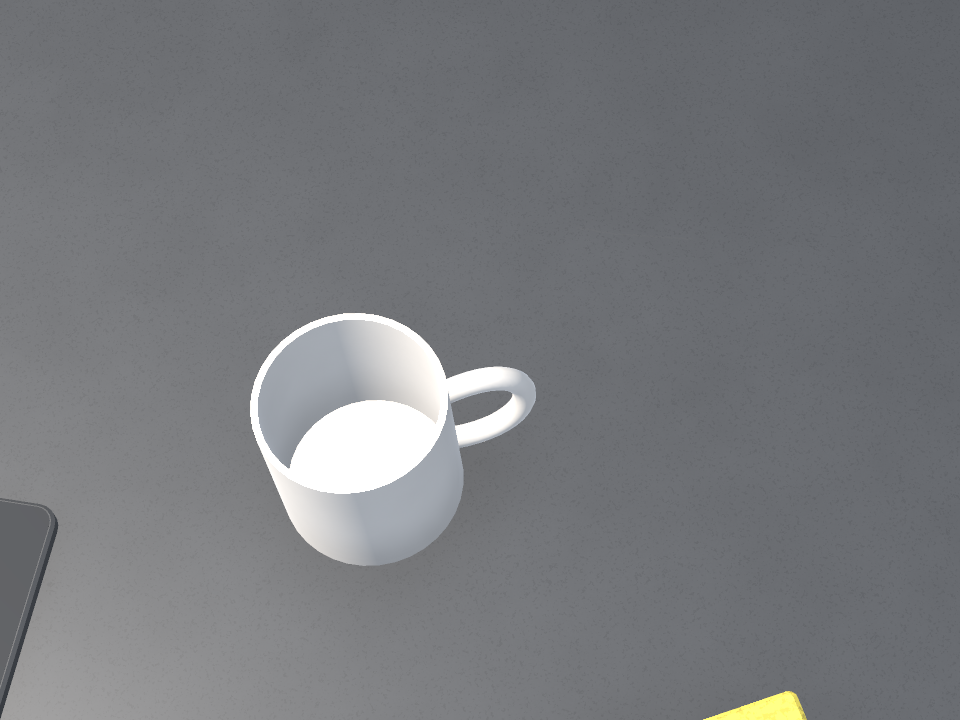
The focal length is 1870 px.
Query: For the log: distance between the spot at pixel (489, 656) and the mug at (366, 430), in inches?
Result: 4.6 inches
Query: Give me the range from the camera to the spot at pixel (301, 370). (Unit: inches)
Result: 31.3 inches
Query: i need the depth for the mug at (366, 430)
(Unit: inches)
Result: 32.9 inches
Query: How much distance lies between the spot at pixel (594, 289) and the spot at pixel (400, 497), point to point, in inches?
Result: 6.5 inches
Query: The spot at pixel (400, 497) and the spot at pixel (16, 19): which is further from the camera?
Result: The spot at pixel (16, 19)
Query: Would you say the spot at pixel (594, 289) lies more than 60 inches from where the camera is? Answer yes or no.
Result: No
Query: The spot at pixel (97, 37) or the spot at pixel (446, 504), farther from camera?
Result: The spot at pixel (97, 37)
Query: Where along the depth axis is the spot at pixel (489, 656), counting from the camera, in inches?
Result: 31.1 inches
